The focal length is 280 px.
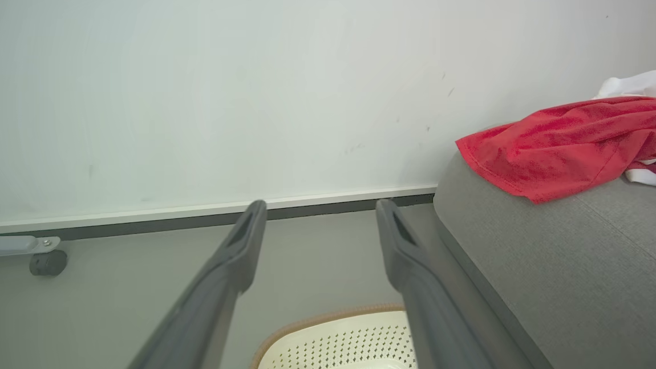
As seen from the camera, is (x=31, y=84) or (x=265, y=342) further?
(x=31, y=84)

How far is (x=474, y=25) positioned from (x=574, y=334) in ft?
1.927

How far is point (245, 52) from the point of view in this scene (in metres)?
0.506

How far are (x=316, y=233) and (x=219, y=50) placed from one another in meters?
0.466

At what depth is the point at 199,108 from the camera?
1.767 feet

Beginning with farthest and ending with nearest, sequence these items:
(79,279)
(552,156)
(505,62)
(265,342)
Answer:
1. (505,62)
2. (79,279)
3. (552,156)
4. (265,342)

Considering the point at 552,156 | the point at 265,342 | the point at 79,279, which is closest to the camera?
the point at 265,342

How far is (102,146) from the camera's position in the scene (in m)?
0.529

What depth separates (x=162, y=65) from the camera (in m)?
0.482

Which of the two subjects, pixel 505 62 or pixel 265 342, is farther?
pixel 505 62

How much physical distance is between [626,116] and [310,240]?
623mm

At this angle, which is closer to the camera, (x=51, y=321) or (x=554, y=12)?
(x=51, y=321)

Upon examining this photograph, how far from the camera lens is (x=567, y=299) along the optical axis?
383 millimetres

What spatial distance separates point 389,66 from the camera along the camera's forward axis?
0.587 metres

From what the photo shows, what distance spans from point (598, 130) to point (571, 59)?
1.356ft

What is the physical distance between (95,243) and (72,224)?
64 millimetres

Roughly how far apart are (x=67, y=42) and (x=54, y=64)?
4.6 cm

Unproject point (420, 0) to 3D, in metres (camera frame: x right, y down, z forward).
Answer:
(0.176, -0.347, 0.529)

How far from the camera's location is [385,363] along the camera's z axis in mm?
473

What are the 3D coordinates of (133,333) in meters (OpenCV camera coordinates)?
(-0.362, 0.279, 0.476)

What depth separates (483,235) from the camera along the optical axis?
1.735 feet

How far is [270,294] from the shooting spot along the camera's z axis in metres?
0.576

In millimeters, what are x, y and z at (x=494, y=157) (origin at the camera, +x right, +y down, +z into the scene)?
(298, -48, 494)
